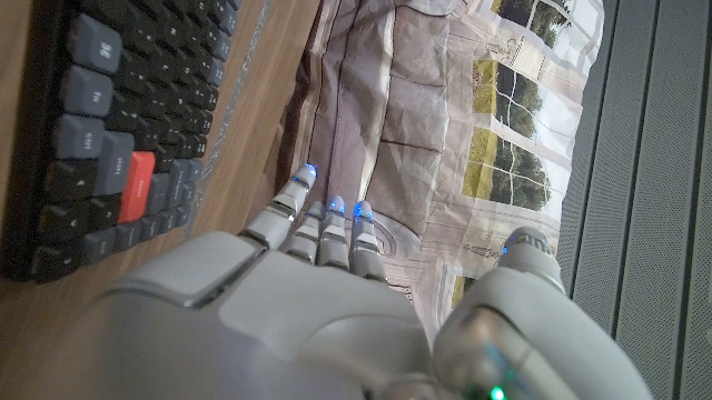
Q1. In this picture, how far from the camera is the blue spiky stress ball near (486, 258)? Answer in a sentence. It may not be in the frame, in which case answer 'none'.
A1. none

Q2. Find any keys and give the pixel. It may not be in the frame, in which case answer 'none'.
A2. (115, 137)

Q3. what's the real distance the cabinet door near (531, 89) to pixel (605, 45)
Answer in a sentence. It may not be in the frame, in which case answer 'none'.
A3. none

